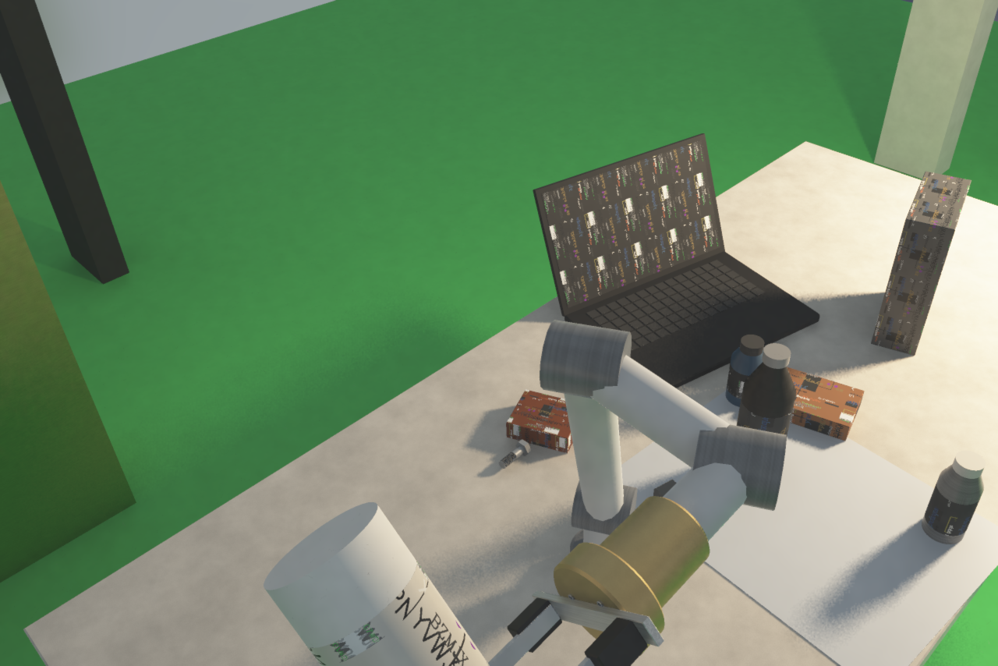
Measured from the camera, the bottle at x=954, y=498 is 0.99 m away.
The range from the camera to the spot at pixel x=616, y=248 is 1.41 m.
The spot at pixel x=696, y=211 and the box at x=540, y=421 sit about 0.50 m from each other.
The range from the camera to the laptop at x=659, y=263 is 1.45 m.
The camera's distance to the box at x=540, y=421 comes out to 1.18 m.
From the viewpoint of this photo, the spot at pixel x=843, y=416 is 1.17 m away.
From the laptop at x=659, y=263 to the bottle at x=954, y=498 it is 0.60 m.
